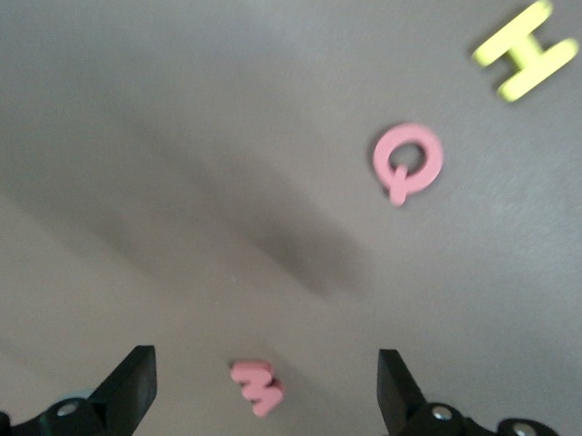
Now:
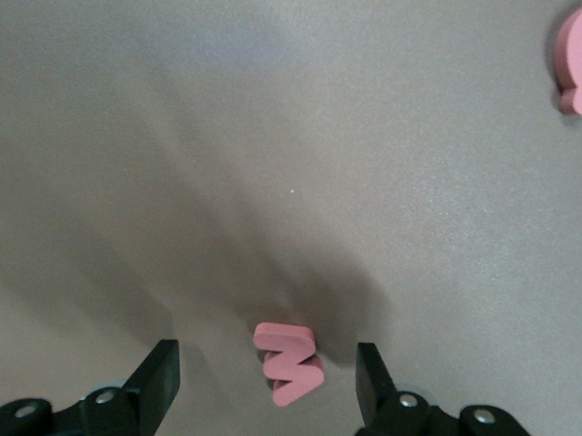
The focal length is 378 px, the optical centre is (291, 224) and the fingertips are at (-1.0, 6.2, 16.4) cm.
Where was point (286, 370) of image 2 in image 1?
[256, 393]
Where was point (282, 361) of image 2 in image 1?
[253, 388]
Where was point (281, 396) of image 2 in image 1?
[256, 411]
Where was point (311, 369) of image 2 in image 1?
[273, 391]
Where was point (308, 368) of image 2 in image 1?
[271, 390]
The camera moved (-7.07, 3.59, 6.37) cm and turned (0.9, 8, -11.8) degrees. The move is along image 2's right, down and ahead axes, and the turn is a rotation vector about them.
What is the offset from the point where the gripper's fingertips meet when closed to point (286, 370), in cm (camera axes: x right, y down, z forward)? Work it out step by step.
Match in image 1: (256, 393)
Lens distortion: small
Without the rotation = (256, 393) rotated by (-0.9, -8, 11.8) degrees = (165, 389)
Disparity in x = 165 - 286 = -121 px
Pixels from centre = 165 - 291 = -126 px
Depth = (focal length · move right - pixels from centre · move ahead) / disparity = (378 · (-7.07) - (-126) · 6.37) / (-121) = (-2672.46 - (-802.62)) / (-121) = -1869.84 / (-121) = 15.5 cm
Right of the camera = (x - centre x) · depth / focal length = (286 - 291) · 15.5 / 378 = -0.2 cm
Down from the camera = (y - centre y) · depth / focal length = (370 - 224) · 15.5 / 378 = 6.0 cm
From the fingertips = (right, down, depth) - fingertips = (-0.2, 6.0, 15.5) - (-1.0, 6.2, 16.4) = (0.8, -0.2, -0.9) cm
Between the fingers? yes
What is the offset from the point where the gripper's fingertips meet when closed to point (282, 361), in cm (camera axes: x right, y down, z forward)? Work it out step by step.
Match in image 1: (253, 388)
Lens distortion: small
Without the rotation = (253, 388) rotated by (-0.9, -8, 11.8) degrees = (163, 383)
Disparity in x = 163 - 282 = -119 px
Pixels from centre = 163 - 291 = -128 px
Depth = (focal length · move right - pixels from centre · move ahead) / disparity = (378 · (-7.07) - (-128) · 6.37) / (-119) = (-2672.46 - (-815.36)) / (-119) = -1857.1 / (-119) = 15.6 cm
Right of the camera = (x - centre x) · depth / focal length = (282 - 291) · 15.6 / 378 = -0.4 cm
Down from the camera = (y - centre y) · depth / focal length = (361 - 224) · 15.6 / 378 = 5.7 cm
From the fingertips = (right, down, depth) - fingertips = (-0.4, 5.7, 15.6) - (-1.0, 6.2, 16.4) = (0.6, -0.5, -0.8) cm
Between the fingers? yes
